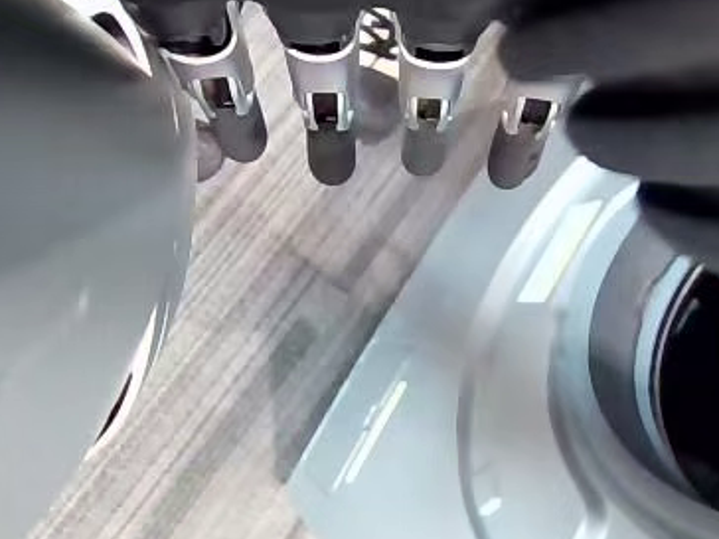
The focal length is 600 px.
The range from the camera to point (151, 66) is 14 centimetres.
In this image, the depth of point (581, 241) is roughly 41 centimetres.
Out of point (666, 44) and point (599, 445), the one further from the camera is point (599, 445).
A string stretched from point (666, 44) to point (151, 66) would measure 12 centimetres.
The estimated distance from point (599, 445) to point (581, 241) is 16 centimetres.
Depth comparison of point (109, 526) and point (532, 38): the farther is point (109, 526).
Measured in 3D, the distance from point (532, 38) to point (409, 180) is 63 centimetres.
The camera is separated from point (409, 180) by 69 centimetres.
